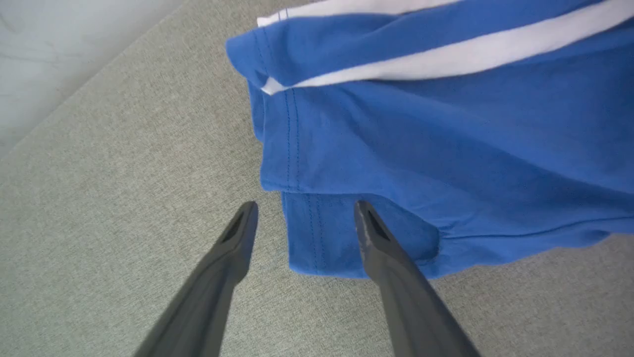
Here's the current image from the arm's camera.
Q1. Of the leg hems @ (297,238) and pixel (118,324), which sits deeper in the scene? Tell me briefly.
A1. Of the leg hems @ (297,238) and pixel (118,324), the one farther from the camera is pixel (118,324).

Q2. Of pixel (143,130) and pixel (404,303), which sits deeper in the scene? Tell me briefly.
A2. Of pixel (143,130) and pixel (404,303), the one farther from the camera is pixel (143,130).

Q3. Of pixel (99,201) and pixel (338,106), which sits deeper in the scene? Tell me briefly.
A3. Of pixel (99,201) and pixel (338,106), the one farther from the camera is pixel (99,201).

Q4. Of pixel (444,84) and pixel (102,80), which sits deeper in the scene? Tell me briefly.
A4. Of pixel (444,84) and pixel (102,80), the one farther from the camera is pixel (102,80).

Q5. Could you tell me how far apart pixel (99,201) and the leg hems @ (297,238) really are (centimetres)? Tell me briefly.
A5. The direct distance between pixel (99,201) and the leg hems @ (297,238) works out to 15.9 centimeters.

